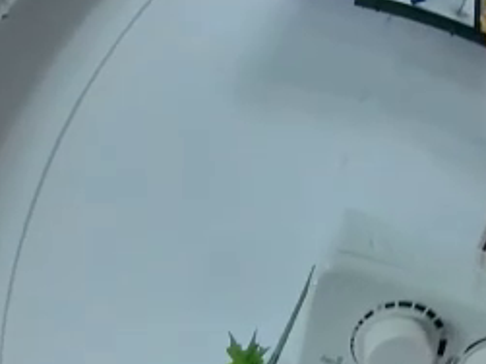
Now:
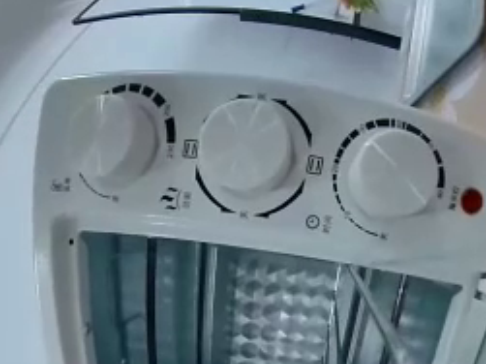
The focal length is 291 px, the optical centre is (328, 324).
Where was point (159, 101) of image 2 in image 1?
[438, 325]
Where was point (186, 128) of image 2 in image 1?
[453, 349]
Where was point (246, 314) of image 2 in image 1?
hidden
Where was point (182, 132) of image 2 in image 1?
[449, 351]
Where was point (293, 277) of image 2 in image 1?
hidden
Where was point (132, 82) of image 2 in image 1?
[418, 300]
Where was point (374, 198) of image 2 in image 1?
out of view
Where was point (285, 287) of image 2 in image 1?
hidden
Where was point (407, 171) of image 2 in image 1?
out of view
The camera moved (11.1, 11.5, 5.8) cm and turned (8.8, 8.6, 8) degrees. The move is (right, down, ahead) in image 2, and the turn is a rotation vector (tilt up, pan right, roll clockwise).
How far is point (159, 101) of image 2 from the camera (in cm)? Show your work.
Same point in image 1: (438, 325)
Lens distortion: too large to triangulate
Depth by eye ≈ 9.9 cm
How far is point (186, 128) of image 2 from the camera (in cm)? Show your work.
Same point in image 1: (453, 349)
Lens distortion: too large to triangulate
Depth by eye ≈ 10.6 cm
